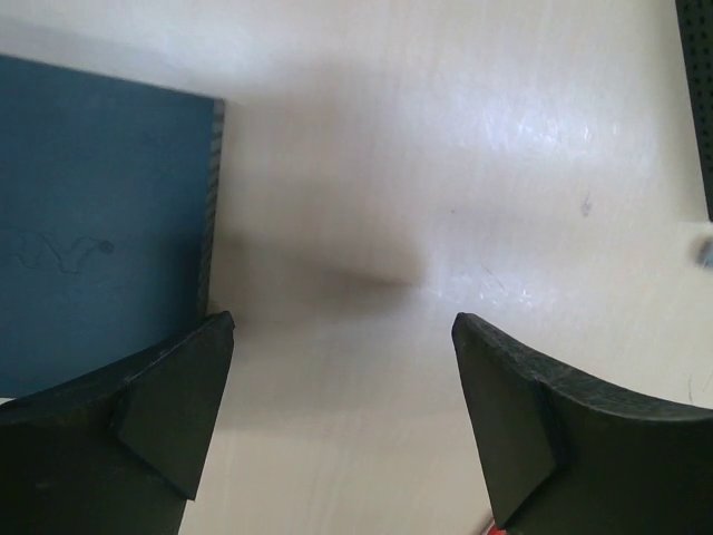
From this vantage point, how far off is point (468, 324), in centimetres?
13.7 centimetres.
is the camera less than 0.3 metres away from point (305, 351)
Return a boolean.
true
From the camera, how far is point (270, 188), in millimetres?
Depth: 150 millimetres.
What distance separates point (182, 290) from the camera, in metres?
That's 0.133 metres.
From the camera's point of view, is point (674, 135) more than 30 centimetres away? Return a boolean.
false
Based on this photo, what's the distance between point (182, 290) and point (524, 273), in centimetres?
It comes to 12.9 centimetres.
